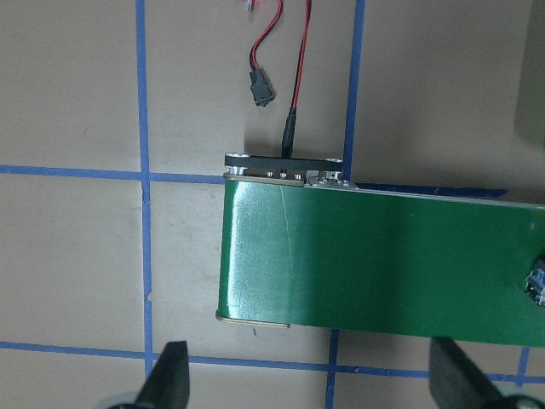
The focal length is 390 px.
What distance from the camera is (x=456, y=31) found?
425 millimetres

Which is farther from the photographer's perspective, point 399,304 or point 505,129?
point 505,129

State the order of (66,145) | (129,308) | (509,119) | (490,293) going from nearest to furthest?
1. (490,293)
2. (509,119)
3. (66,145)
4. (129,308)

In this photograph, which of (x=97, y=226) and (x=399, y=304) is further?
(x=97, y=226)

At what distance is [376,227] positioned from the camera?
0.396m

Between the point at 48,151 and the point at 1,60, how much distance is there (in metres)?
0.114

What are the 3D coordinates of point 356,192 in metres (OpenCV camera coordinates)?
(0.081, -0.014, 0.391)

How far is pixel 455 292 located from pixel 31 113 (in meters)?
0.513

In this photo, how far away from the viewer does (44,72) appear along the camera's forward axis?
1.487 feet

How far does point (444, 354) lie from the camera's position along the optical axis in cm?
13.1

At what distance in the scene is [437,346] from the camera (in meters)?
0.138

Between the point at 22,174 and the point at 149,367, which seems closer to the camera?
the point at 22,174

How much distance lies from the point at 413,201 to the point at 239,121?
210 millimetres

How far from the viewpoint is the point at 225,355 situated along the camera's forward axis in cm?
51.5

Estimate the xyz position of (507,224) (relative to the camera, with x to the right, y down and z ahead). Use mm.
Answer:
(229, 18, 387)

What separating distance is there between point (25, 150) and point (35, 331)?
0.784ft

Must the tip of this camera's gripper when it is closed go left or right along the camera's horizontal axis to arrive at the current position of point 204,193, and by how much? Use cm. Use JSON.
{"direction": "left", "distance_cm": 9.6}

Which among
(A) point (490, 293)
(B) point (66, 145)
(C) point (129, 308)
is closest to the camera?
(A) point (490, 293)

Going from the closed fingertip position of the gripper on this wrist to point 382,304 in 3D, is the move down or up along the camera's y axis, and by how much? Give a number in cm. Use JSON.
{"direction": "down", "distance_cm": 4.5}

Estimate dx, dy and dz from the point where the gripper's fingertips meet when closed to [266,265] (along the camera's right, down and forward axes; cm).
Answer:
(-2.1, 0.4, 24.8)

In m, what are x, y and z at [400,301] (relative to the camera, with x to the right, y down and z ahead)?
(0.130, 0.098, 0.408)

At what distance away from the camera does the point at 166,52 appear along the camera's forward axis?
443 millimetres

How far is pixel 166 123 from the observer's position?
458 millimetres

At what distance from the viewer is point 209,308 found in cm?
50.3

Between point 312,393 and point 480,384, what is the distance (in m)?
0.453

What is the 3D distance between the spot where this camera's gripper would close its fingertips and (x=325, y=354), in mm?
376

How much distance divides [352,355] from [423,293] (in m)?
0.153
